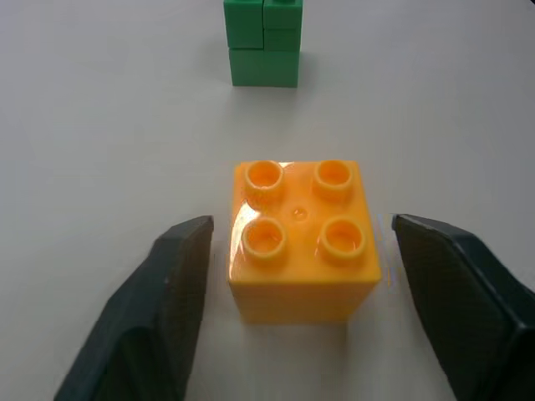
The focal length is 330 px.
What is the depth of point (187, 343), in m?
0.075
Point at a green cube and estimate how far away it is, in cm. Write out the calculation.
Position in the image: (242, 12)
Endpoints: (226, 24), (262, 24)
Apparent size = 262 - 226 = 36 px
Actual size ≈ 1.4 cm
Depth = focal length * actual size / apparent size = 330 * 1.4 / 36 = 12.8 cm
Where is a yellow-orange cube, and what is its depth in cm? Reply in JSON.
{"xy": [303, 261], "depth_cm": 7.3}
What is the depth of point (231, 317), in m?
0.094
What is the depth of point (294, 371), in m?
0.086
